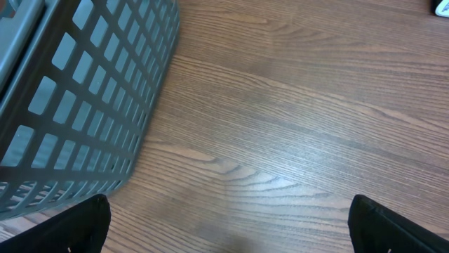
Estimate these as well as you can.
Distance between end-effector fingertips and the basket seen at column 88, row 49, in metres? Tell me briefly.
approx 0.173 m
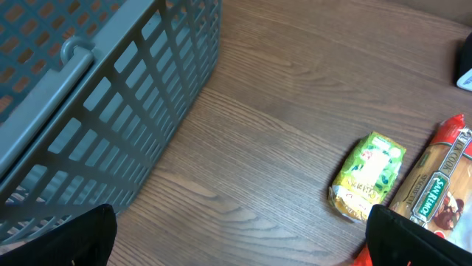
Distance between end-effector fingertips and the pasta packet seen at column 361, row 187, in metres? Tell me briefly.
approx 0.312 m
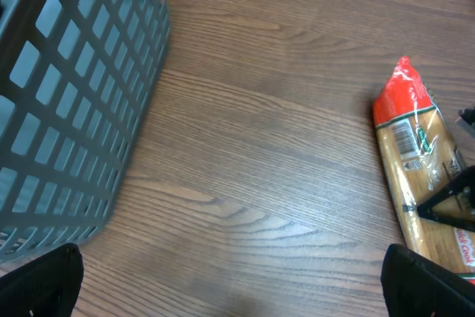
Distance between end-effector fingertips and the long orange-red package seen at column 422, row 159, in metres? Tell me briefly.
approx 0.317 m
